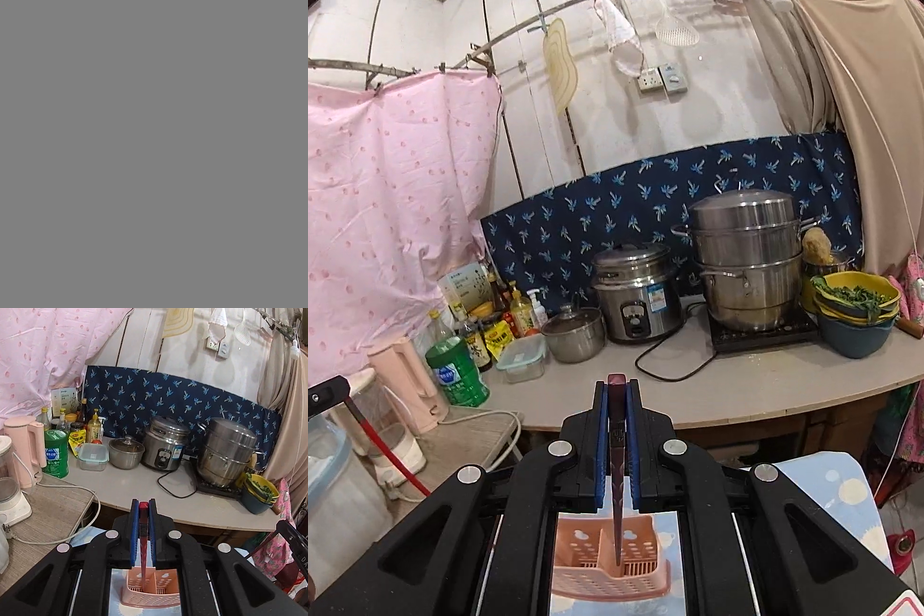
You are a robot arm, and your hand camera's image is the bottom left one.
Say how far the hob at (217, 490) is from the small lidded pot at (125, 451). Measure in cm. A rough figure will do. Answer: Estimated: 50 cm.
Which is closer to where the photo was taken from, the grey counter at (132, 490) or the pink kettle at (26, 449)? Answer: That would be the pink kettle.
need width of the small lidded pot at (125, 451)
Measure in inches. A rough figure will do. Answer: Close to 7 in.
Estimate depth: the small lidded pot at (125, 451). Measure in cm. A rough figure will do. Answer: It's roughly 77 cm from the lens.
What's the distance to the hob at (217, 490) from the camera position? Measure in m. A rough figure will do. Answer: The hob at (217, 490) sits about 0.75 m away.
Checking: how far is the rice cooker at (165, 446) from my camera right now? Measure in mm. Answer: Estimated at 789 mm.
